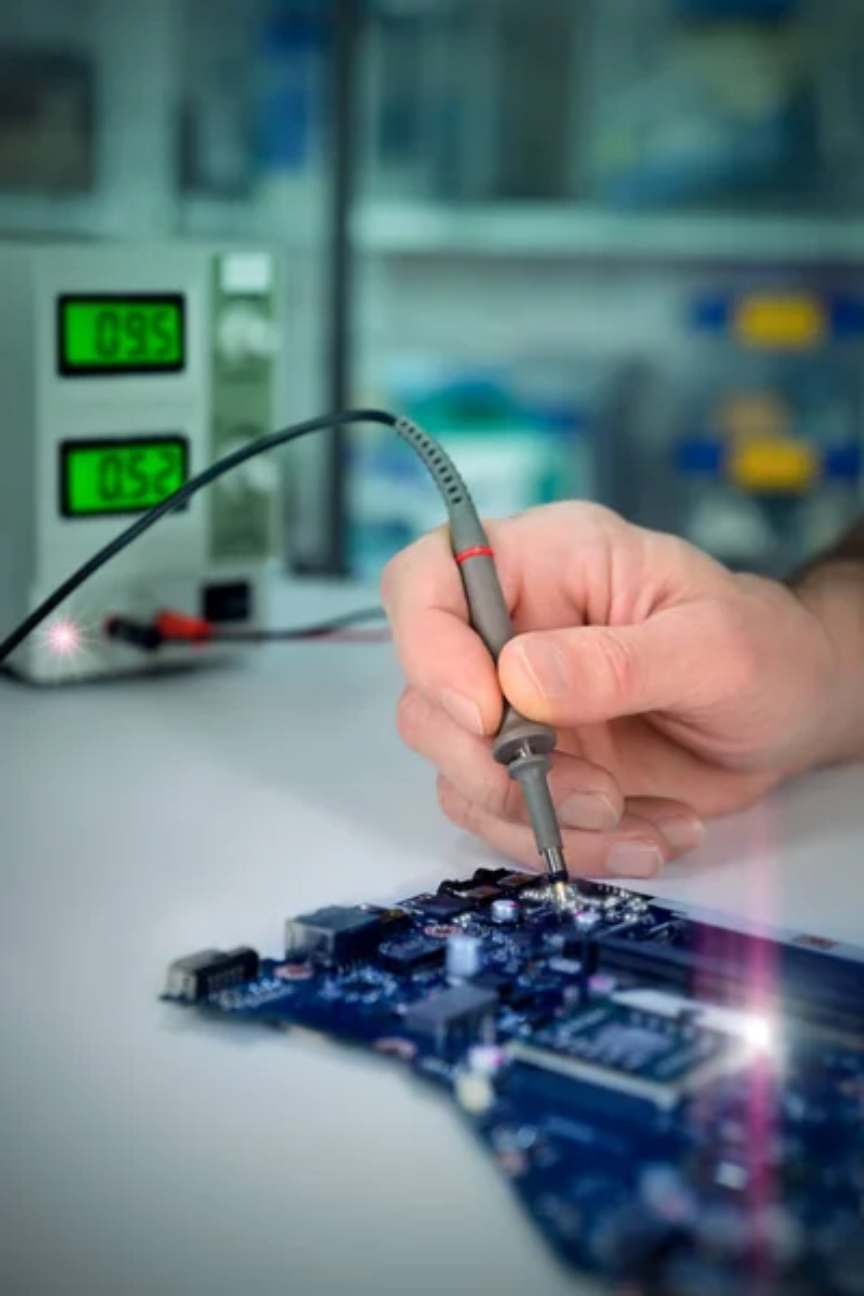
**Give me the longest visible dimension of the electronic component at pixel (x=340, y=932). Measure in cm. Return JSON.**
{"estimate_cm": 2.2}

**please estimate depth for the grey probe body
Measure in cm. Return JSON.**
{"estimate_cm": 58.9}

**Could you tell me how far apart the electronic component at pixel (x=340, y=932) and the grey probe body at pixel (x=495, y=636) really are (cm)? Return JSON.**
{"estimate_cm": 10.6}

